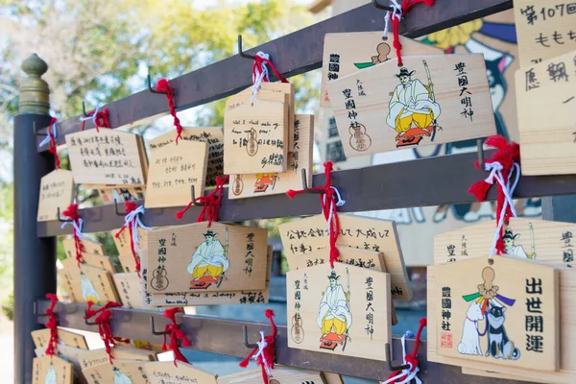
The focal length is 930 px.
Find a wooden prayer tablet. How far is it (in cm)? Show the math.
Position in the image: (413, 104)
Edge pixels: (334, 115), (488, 92)
Size in the image = sqrt((488 - 334)^2 + (115 - 92)^2) = 156 px
Actual size: about 14.4 cm
Distance = focal length * actual size / size in the image = 930 * 14.4 / 156 = 85.8 cm
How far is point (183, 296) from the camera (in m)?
1.057
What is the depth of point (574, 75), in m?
0.745
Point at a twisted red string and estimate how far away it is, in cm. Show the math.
Position in the image: (484, 186)
Edge pixels: (496, 252), (501, 136)
Size in the image = sqrt((501 - 496)^2 + (252 - 136)^2) = 116 px
Actual size: about 9.9 cm
Distance = focal length * actual size / size in the image = 930 * 9.9 / 116 = 79.4 cm
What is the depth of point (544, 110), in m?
0.765
